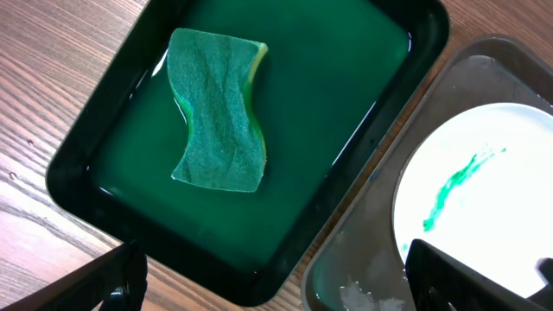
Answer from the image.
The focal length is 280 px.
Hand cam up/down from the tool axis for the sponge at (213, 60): up
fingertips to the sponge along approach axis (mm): 134
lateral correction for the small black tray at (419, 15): right
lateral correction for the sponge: left
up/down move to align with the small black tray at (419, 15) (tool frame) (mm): up: 75
